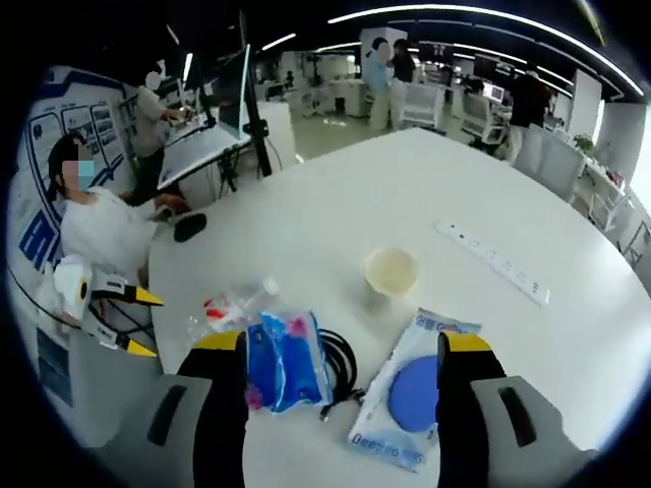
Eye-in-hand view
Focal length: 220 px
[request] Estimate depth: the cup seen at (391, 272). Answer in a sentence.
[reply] It's about 26 centimetres away.
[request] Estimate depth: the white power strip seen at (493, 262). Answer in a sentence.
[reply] It's about 34 centimetres away.
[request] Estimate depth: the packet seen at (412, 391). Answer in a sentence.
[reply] It's about 20 centimetres away.
